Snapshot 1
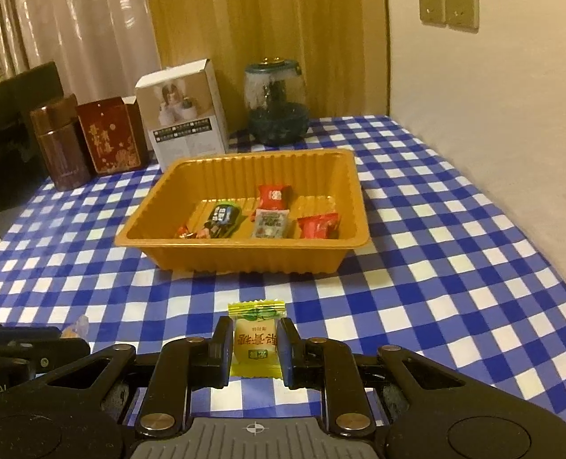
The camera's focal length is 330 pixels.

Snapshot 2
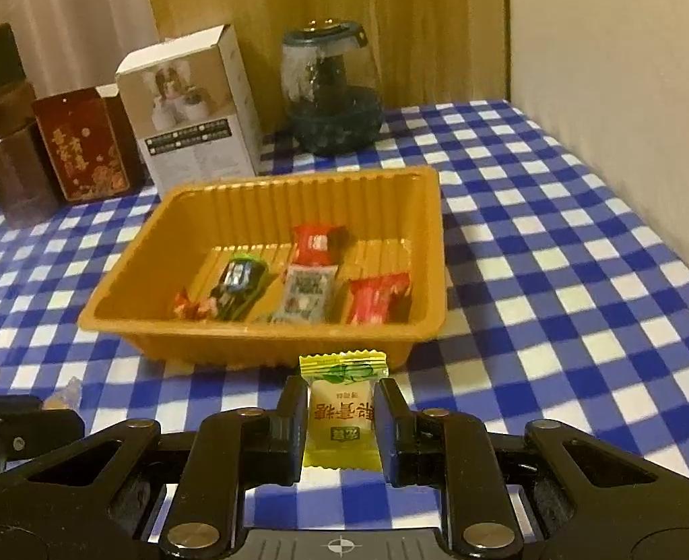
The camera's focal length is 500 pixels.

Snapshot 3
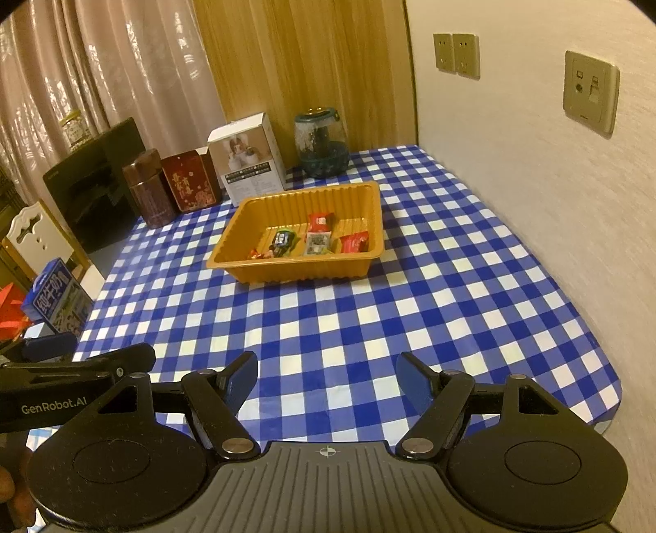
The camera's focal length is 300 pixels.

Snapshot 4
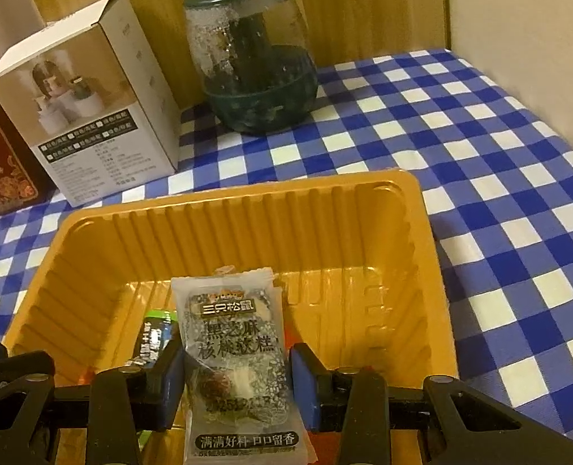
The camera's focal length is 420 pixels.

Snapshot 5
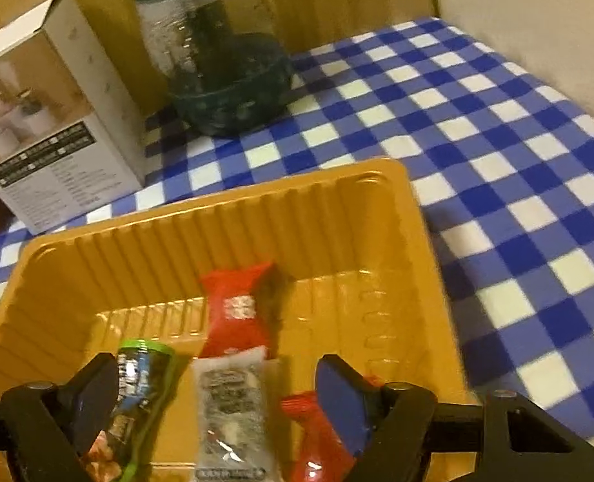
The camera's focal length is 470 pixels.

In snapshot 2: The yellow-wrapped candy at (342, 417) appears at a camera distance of 13.8 cm.
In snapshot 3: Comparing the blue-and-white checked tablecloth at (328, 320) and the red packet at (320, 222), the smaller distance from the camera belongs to the blue-and-white checked tablecloth.
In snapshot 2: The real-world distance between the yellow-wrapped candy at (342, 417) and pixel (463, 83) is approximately 69.4 cm.
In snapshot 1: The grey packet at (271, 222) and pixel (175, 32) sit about 47.9 cm from each other.
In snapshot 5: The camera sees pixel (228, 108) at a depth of 42.5 cm.
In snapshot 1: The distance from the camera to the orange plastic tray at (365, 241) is 30.4 cm.
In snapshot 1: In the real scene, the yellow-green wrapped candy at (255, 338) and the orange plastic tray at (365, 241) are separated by 19.3 cm, point to point.
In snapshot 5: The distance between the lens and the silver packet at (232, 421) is 23.2 cm.
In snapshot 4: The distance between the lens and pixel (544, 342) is 23.1 cm.
